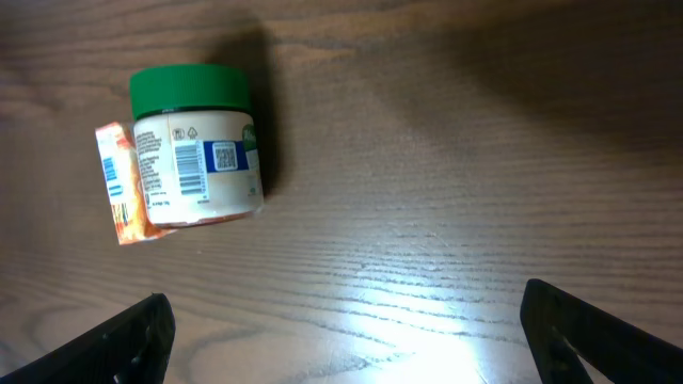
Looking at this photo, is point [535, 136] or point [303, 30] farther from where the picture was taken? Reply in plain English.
Point [303, 30] is further away.
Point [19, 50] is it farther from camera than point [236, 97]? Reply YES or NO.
YES
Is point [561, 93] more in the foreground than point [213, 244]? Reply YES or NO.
YES
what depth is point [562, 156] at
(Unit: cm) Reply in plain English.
Depth: 17 centimeters.
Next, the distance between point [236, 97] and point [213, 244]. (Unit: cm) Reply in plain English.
Roughly 12 centimeters in a straight line.
